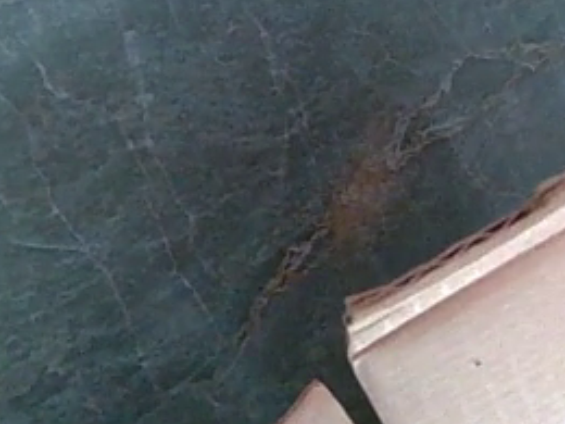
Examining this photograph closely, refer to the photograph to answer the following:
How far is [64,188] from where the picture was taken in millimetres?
106

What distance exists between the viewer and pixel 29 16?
0.10m

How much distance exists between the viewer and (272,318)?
0.426ft

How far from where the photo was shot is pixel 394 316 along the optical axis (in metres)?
0.10

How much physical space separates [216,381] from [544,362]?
46mm

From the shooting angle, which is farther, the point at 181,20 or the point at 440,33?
the point at 440,33

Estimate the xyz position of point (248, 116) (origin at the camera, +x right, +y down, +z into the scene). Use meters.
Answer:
(-0.005, -0.014, 0.120)

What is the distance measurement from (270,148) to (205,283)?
2.1 centimetres

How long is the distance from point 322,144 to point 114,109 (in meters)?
0.04

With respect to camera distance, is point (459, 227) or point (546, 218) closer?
point (546, 218)

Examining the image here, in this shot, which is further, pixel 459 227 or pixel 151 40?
pixel 459 227

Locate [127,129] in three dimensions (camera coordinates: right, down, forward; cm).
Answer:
(-2.0, -1.1, 10.9)

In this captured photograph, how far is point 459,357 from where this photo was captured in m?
0.11

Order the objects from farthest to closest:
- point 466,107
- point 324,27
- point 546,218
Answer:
point 466,107, point 324,27, point 546,218

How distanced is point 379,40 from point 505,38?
0.03 m

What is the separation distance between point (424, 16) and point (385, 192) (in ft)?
0.10

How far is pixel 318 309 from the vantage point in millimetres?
135

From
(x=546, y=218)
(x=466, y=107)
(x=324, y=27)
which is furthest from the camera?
(x=466, y=107)

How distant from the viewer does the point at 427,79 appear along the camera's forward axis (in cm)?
14.0

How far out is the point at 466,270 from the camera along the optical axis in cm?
10.4

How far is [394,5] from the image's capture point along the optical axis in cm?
13.3

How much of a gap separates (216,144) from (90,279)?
25 millimetres

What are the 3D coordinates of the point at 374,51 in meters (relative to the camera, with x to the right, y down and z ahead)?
(0.014, -0.025, 0.132)
